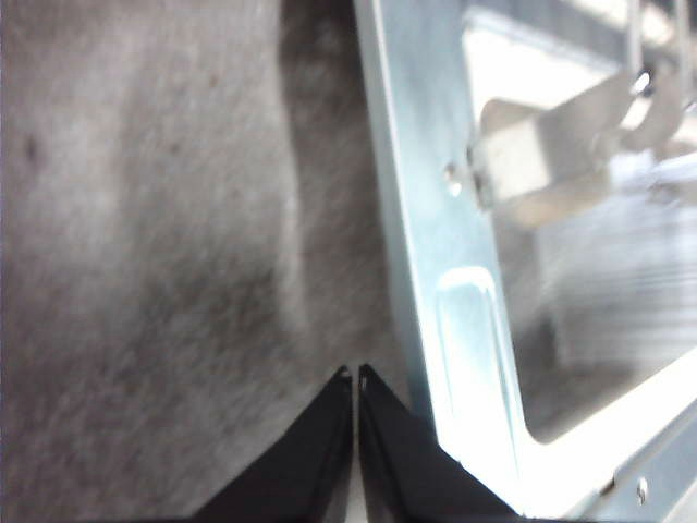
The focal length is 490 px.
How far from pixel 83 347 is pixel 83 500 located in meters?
0.030

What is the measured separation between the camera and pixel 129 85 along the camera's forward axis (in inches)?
4.35

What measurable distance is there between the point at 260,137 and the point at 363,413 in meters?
0.076

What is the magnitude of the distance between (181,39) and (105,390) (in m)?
0.082

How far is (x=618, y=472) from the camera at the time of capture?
0.148 m

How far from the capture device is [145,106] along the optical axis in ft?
0.369

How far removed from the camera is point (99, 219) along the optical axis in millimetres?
105

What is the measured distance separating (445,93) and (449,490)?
0.268ft

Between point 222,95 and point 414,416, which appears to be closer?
point 414,416

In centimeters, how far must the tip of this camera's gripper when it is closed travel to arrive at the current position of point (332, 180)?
5.3

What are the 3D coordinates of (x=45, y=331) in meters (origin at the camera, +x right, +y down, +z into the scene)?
(-0.061, 0.014, 0.097)

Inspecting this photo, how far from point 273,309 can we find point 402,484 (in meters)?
0.067

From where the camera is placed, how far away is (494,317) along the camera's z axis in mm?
112

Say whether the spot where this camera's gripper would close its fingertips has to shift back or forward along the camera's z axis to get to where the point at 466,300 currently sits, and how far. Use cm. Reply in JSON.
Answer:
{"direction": "back", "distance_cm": 2.7}

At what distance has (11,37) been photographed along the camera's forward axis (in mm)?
97

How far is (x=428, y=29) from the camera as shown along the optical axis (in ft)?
0.364

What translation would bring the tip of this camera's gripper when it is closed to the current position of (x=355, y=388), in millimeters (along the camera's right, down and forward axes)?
(0, 2, -21)

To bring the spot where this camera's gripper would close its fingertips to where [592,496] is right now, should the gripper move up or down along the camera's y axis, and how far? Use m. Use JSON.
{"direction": "down", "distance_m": 0.038}

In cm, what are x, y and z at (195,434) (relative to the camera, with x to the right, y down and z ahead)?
(-3.7, 3.9, 11.4)

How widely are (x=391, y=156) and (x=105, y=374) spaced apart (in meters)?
0.074

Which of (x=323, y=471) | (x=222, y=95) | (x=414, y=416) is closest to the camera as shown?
(x=323, y=471)

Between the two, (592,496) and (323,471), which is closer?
(323,471)

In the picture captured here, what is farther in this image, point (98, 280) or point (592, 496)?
point (592, 496)

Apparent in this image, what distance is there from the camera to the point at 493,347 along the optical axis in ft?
0.357

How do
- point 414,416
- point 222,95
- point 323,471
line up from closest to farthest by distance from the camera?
point 323,471
point 414,416
point 222,95

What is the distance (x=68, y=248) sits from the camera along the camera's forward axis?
3.95 inches

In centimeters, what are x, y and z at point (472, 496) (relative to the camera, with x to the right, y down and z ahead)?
(1.6, 3.3, 6.9)
